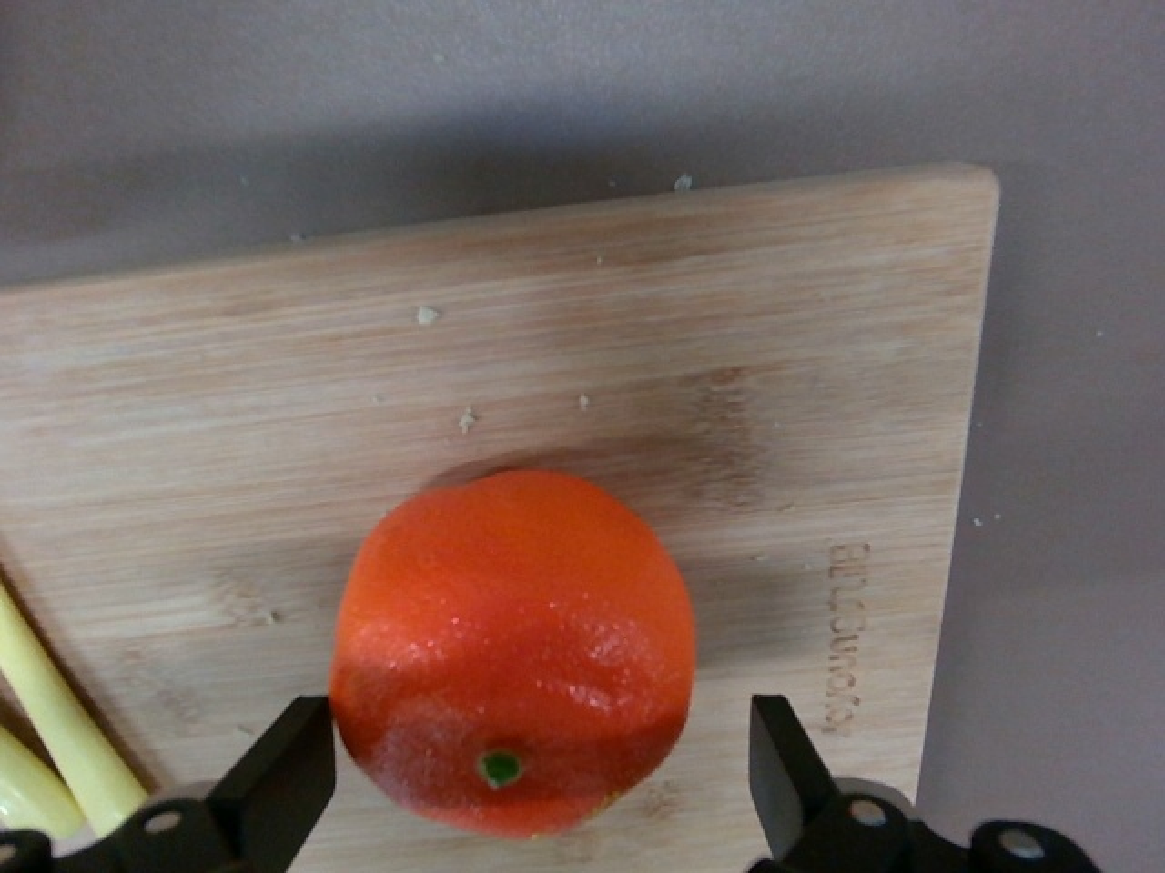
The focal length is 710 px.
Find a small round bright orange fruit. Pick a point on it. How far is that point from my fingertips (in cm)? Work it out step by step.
Where the fingertips would meet: at (544, 710), depth ≈ 16.4 cm
Small round bright orange fruit: at (516, 662), depth ≈ 11.9 cm
Forward = object depth - fingertip depth = 11.9 - 16.4 = -4.5 cm
Right of the fingertips ≈ -0.2 cm
Down from the fingertips ≈ -2.5 cm
Distance = √(forward² + right² + down²) = √((-4.5)² + (-0.2)² + (-2.5)²) = 5.2 cm
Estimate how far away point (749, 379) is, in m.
0.15
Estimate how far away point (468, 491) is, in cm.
14.1
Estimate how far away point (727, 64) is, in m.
0.14
